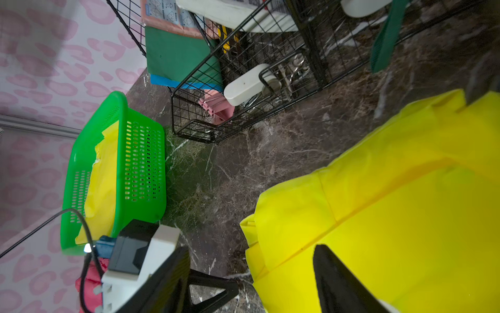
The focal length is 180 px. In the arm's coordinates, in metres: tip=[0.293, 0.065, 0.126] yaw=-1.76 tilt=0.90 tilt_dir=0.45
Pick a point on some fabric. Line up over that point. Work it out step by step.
Fabric: pixel (400, 205)
Going straight down, the gripper lands at: (308, 231)
Error right in the image ≈ 0.074 m
Error up in the image ≈ 0.025 m
Image right, in the arm's axes = (cos(yaw), sin(yaw)) = (cos(-1.76), sin(-1.76)) = (-0.188, -0.982)
Image up, in the arm's axes = (-sin(yaw), cos(yaw)) = (0.982, -0.188)
Move = error right * image right + error up * image up = 0.074 * (-0.188, -0.982) + 0.025 * (0.982, -0.188) = (0.011, -0.077) m
New position = tip + move = (0.293, 0.065) + (0.011, -0.077) = (0.304, -0.012) m
Distance to move = sqrt(0.011^2 + (-0.077)^2) = 0.078 m
Lined up to begin with (within 0.02 m)? 0.078 >= 0.02, so no
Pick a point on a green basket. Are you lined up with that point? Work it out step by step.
Green basket: pixel (141, 189)
Going straight down, the gripper lands at: (308, 231)
Error right in the image ≈ -0.268 m
Error up in the image ≈ 0.040 m
Image right, in the arm's axes = (cos(yaw), sin(yaw)) = (cos(-1.76), sin(-1.76)) = (-0.188, -0.982)
Image up, in the arm's axes = (-sin(yaw), cos(yaw)) = (0.982, -0.188)
Move = error right * image right + error up * image up = -0.268 * (-0.188, -0.982) + 0.040 * (0.982, -0.188) = (0.090, 0.256) m
New position = tip + move = (0.293, 0.065) + (0.090, 0.256) = (0.383, 0.321) m
Distance to move = sqrt(0.090^2 + 0.256^2) = 0.271 m
Lined up (within 0.02 m)? 0.271 >= 0.02, so no
